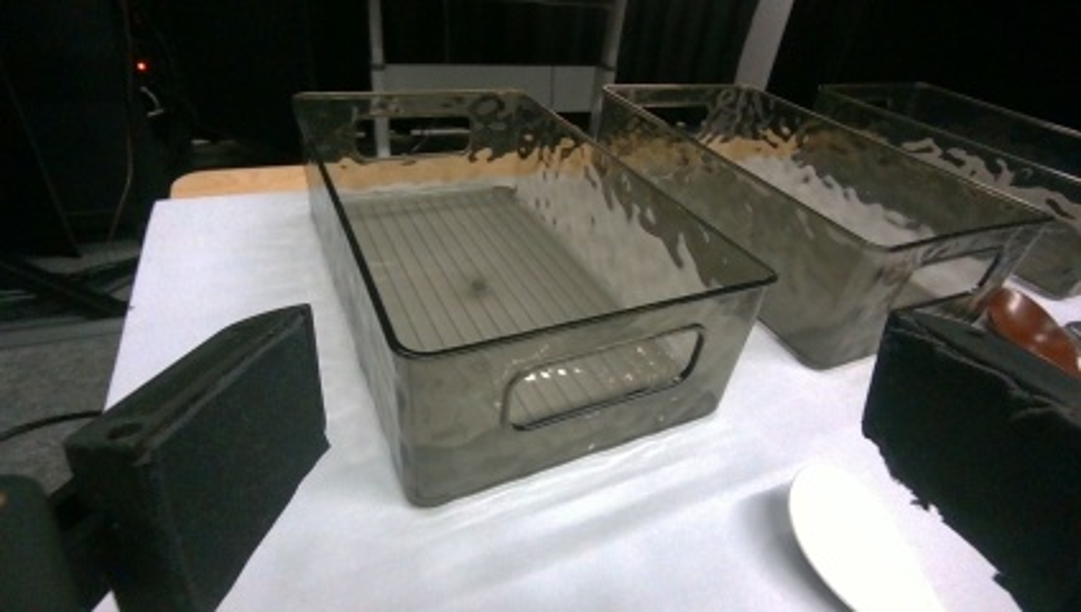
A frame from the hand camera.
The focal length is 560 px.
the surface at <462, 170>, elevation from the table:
0.7 in
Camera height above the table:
7.3 in
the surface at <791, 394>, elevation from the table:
0.0 in
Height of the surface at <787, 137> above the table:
2.1 in
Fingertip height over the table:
4.5 in
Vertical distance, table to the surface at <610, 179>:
2.5 in
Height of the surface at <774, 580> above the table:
0.0 in
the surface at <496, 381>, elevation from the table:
2.3 in
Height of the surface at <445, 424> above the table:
1.7 in
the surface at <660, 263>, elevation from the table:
1.6 in
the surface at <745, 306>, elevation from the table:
2.6 in
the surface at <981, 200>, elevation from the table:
2.7 in
